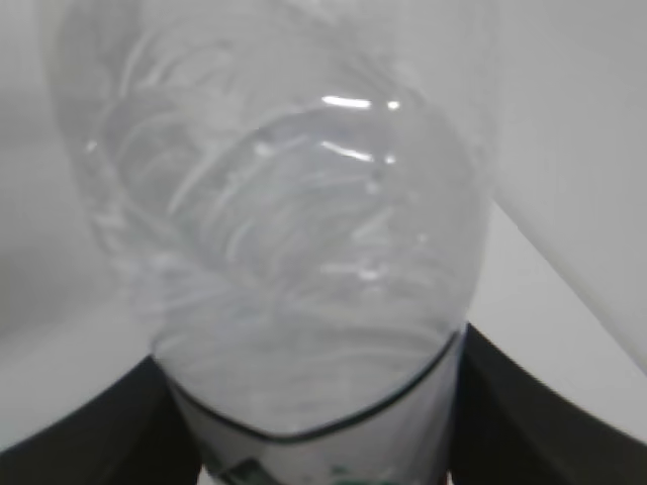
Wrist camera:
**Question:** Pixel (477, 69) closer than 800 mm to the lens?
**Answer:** Yes

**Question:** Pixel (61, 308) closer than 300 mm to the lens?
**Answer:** Yes

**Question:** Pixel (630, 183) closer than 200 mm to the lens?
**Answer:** No

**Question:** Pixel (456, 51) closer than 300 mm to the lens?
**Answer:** No

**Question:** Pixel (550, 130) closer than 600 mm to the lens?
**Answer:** Yes

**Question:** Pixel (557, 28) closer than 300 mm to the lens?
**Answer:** No

